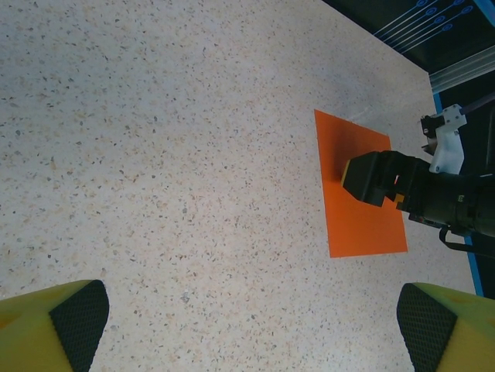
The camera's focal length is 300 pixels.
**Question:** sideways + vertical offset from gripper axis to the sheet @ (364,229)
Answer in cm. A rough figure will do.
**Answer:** right 16 centimetres, then down 17 centimetres

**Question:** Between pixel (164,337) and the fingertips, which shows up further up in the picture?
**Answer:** the fingertips

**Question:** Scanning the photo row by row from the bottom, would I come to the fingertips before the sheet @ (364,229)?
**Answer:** yes

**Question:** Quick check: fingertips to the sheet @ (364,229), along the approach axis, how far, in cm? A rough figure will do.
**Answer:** 28 centimetres

